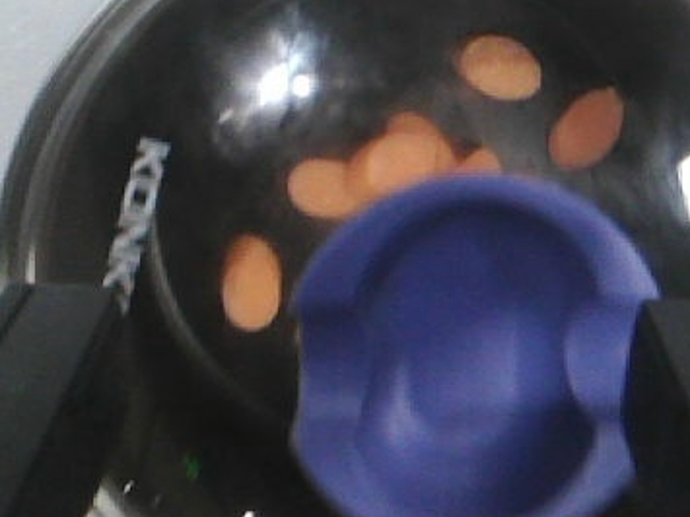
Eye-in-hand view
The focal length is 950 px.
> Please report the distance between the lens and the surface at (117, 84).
I'd say 7.3 inches.
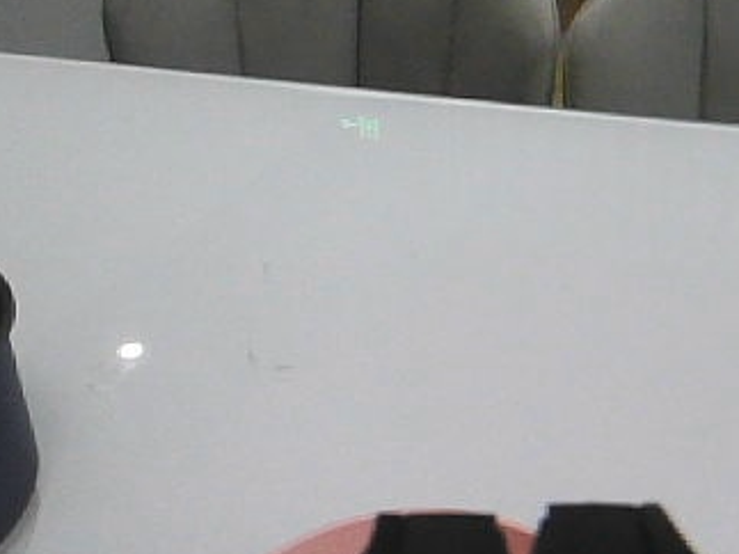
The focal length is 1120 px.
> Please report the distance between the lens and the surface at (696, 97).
I'd say 42.1 inches.
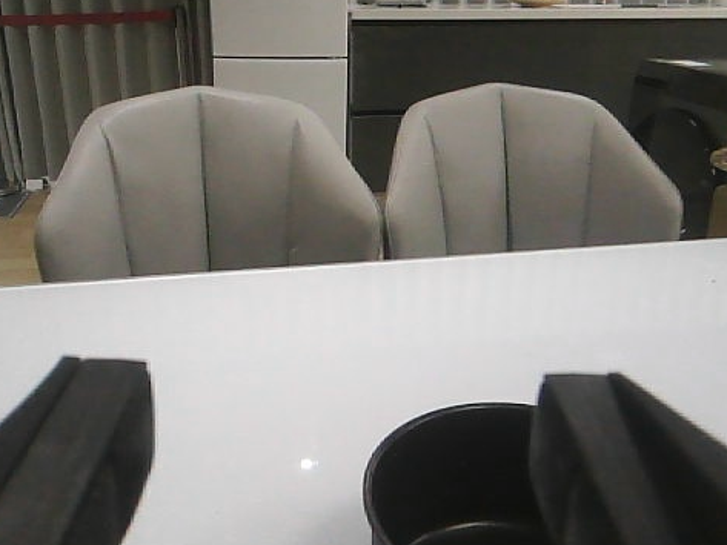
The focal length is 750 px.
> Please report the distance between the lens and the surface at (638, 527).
I'd say 3.3 inches.
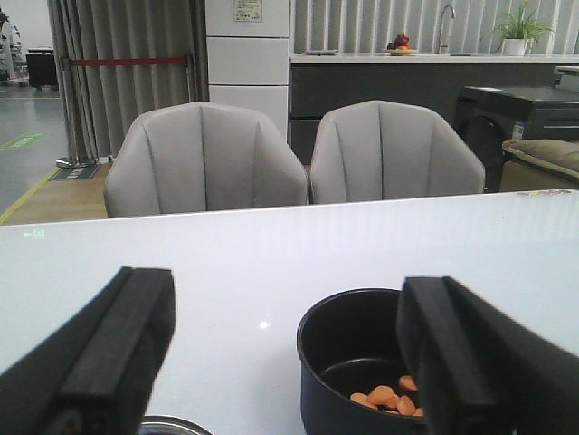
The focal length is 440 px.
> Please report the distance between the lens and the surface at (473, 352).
I'd say 3.3 inches.
